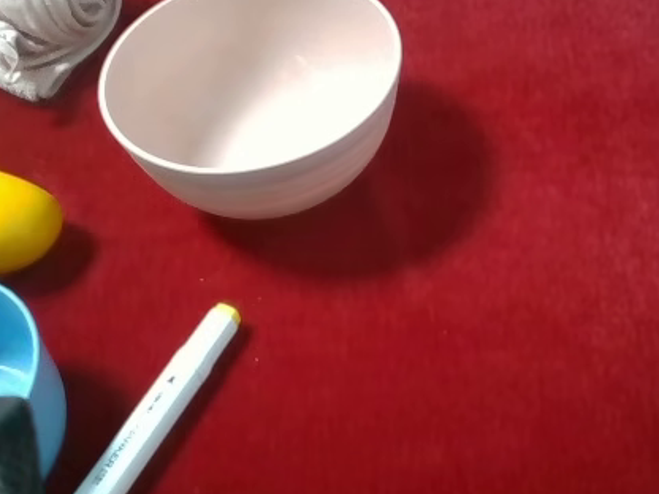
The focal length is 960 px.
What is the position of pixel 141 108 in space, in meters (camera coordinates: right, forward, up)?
(-0.095, 0.492, 0.070)

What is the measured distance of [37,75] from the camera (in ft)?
1.858

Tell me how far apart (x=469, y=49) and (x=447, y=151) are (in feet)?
0.272

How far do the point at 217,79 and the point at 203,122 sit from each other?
26mm

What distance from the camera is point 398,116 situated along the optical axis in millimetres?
534

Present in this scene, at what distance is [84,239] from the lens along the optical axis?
50.7cm

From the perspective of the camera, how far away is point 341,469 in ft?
1.336

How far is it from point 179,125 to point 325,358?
156 mm

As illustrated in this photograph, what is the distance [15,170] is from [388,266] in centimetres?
22.3

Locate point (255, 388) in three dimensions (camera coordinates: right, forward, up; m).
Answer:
(-0.033, 0.437, -0.063)

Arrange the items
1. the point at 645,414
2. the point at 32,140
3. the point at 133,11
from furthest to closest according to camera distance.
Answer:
the point at 133,11 → the point at 32,140 → the point at 645,414

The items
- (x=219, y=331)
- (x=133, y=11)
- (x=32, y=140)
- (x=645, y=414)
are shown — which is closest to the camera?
(x=645, y=414)

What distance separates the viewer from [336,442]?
0.415 meters

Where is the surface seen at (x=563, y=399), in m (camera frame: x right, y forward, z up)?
(0.100, 0.413, -0.065)

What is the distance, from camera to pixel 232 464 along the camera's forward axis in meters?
0.416

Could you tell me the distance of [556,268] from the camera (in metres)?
0.456

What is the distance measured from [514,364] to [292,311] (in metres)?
0.107

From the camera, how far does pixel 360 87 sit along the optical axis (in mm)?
508

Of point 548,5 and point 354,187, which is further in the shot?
point 548,5

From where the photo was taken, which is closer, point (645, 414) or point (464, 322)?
point (645, 414)

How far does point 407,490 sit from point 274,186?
14.4cm

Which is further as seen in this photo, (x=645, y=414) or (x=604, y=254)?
(x=604, y=254)

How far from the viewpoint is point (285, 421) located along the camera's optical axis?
0.425 meters
